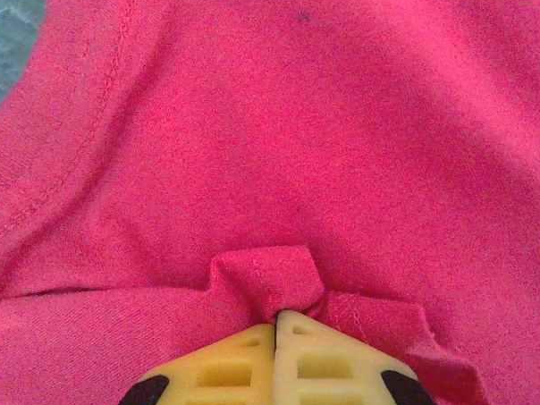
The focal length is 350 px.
**Question:** How far is the surface at (27, 164) from where the picture was taken? I need it in cm. Use a full sentence.
**Answer:** Looking through the camera, the surface at (27, 164) is about 10.1 cm away.

**Question:** What's the depth of the surface at (324, 375) in this frame? I need it in cm. Use a full sentence.
**Answer:** The surface at (324, 375) appears at a camera distance of 7.2 cm.

**Question:** depth of the surface at (474, 213)
I need it in cm. Use a full sentence.
**Answer:** The surface at (474, 213) sits 9.2 cm from the camera.

